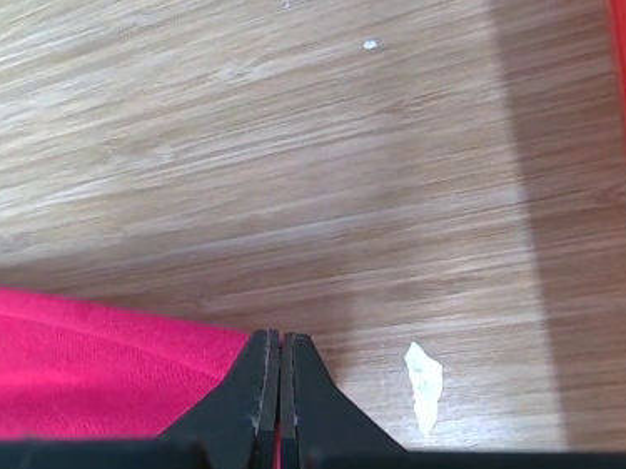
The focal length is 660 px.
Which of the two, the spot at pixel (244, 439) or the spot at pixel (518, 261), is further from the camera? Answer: spot at pixel (518, 261)
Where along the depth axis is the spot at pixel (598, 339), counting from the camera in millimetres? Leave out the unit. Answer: 182
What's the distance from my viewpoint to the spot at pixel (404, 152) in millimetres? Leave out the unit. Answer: 189
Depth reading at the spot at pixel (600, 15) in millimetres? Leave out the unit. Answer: 170
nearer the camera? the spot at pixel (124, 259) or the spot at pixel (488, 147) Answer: spot at pixel (488, 147)
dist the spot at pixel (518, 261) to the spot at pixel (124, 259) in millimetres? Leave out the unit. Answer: 128
